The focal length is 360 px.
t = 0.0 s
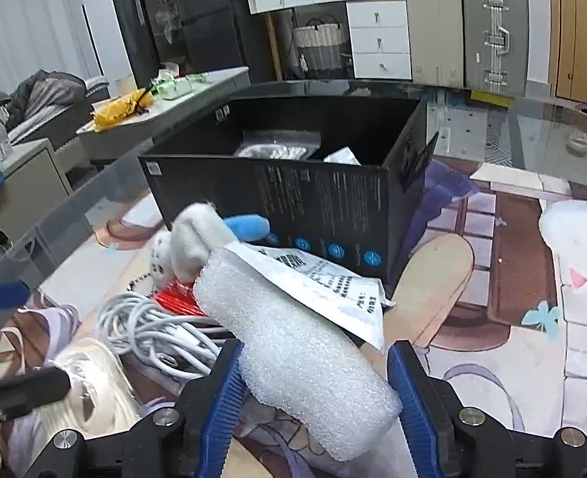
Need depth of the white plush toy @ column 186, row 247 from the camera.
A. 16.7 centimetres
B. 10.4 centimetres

A

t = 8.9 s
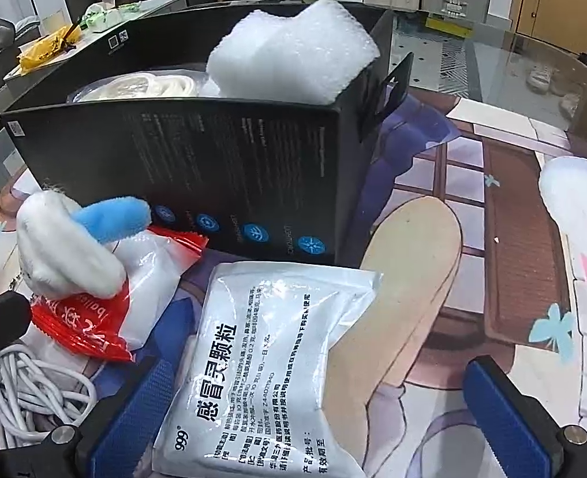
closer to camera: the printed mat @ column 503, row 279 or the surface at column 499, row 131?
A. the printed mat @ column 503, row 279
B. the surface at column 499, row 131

A

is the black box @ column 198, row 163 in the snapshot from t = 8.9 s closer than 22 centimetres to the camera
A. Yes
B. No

A

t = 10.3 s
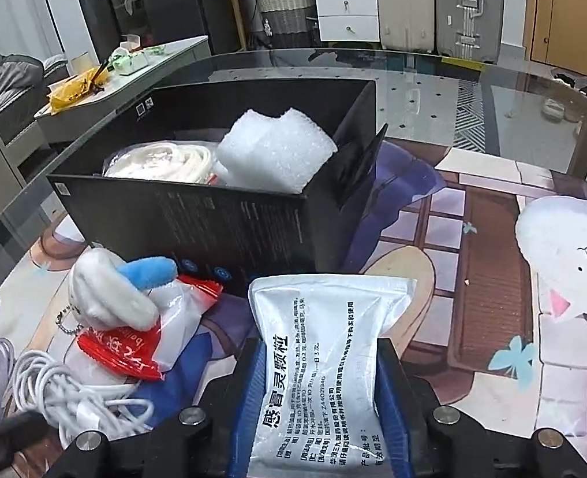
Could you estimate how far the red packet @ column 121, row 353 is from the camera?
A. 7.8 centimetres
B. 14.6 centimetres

B

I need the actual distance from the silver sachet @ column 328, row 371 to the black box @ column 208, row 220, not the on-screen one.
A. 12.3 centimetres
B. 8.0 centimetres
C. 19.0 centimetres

B

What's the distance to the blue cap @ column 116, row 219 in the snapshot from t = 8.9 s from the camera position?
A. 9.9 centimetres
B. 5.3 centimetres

A

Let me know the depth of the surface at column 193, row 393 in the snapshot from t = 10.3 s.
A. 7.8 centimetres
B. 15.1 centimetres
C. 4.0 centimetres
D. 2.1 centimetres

B

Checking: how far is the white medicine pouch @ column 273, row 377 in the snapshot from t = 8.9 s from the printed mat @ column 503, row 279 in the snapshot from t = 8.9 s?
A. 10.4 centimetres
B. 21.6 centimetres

A

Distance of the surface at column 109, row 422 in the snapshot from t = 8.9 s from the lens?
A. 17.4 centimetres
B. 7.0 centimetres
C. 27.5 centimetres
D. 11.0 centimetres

B

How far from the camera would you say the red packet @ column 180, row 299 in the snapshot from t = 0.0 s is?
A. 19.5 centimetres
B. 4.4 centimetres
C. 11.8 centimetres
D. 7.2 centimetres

A

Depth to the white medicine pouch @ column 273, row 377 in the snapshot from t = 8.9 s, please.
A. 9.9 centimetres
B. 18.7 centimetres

A

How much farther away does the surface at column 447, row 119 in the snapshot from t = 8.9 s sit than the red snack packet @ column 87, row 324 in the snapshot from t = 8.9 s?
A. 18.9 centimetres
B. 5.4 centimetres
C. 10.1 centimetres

C

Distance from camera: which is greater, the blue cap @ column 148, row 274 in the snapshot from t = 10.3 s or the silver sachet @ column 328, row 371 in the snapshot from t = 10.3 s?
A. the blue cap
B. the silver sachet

A

